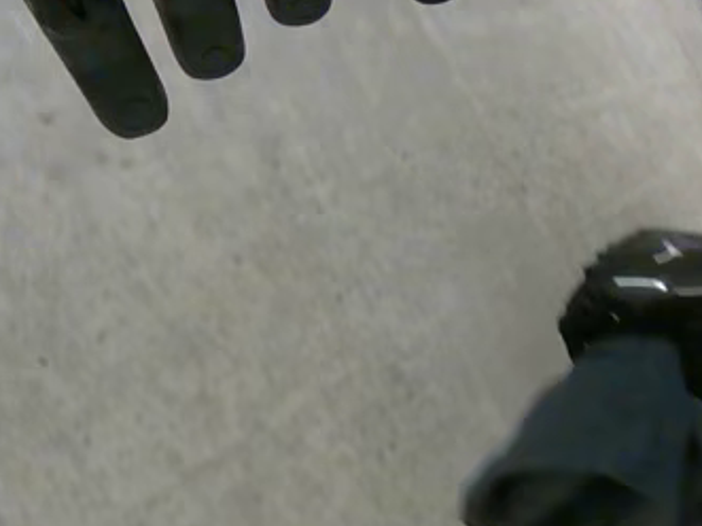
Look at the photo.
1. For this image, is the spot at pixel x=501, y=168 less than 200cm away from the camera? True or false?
True
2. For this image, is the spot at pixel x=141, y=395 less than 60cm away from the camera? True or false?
False
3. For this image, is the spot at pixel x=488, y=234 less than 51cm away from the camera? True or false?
False
